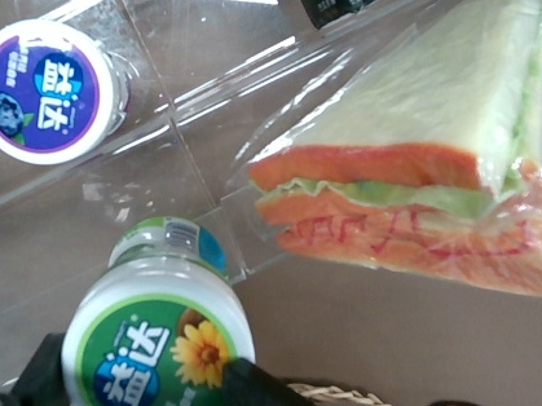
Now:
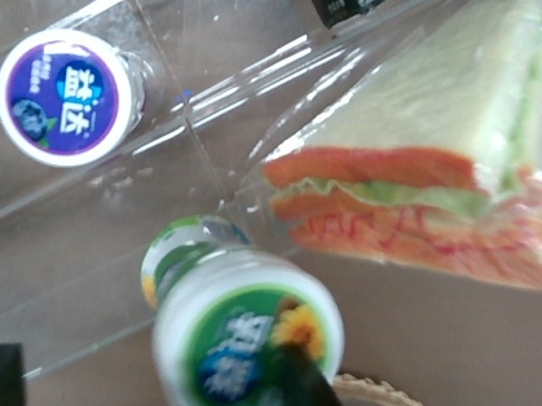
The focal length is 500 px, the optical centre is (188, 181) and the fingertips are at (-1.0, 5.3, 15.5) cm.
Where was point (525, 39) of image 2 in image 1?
[524, 34]
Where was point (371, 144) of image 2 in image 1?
[365, 141]
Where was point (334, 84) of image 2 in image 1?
[323, 85]
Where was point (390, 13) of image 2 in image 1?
[381, 12]
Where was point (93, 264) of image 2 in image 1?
[72, 269]
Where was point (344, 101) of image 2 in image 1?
[335, 99]
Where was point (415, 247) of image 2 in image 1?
[410, 252]
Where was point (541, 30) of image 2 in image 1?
[540, 26]
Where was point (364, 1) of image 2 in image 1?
out of view
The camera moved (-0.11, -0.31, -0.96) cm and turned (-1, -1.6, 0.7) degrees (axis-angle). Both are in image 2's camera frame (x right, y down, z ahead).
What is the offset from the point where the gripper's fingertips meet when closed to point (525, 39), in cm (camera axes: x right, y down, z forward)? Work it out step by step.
Match in image 1: (524, 34)
Lens distortion: small
Corrected for the turn = (524, 34) rotated by (1, 1.6, -0.7) degrees = (545, 17)
Shift in y = 17 - 39 = -22 px
Pixels from centre = 17 - 181 = -164 px
Depth = (focal length × move down - pixels from centre × move ahead) / shift = (500 × (-0.31) - (-164) × (-0.96)) / (-22) = (-155 - 157.44) / (-22) = -312.44 / (-22) = 14.2 cm
Right of the camera = (x - centre x) × depth / focal length = (525 - 188) × 14.2 / 500 = 9.6 cm
Down from the camera = (y - centre y) × depth / focal length = (39 - 181) × 14.2 / 500 = -4.0 cm
Offset = (right, down, depth) - fingertips = (9.6, -4.0, 14.2) - (-1.0, 5.3, 15.5) = (10.6, -9.3, -1.3) cm
Is that point where the fingertips would close? no
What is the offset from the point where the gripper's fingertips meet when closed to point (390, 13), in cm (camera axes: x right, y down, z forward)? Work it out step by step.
Match in image 1: (381, 12)
Lens distortion: small
Corrected for the turn = (381, 12) rotated by (1, 1.6, -0.7) degrees = (396, -2)
Shift in y = -2 - 13 = -15 px
Pixels from centre = -2 - 181 = -183 px
Depth = (focal length × move down - pixels from centre × move ahead) / shift = (500 × (-0.31) - (-183) × (-0.96)) / (-15) = (-155 - 175.68) / (-15) = -330.68 / (-15) = 22.0 cm
Right of the camera = (x - centre x) × depth / focal length = (390 - 188) × 22.0 / 500 = 8.9 cm
Down from the camera = (y - centre y) × depth / focal length = (13 - 181) × 22.0 / 500 = -7.4 cm
Offset = (right, down, depth) - fingertips = (8.9, -7.4, 22.0) - (-1.0, 5.3, 15.5) = (9.9, -12.7, 6.5) cm
Is that point where the fingertips would close? no
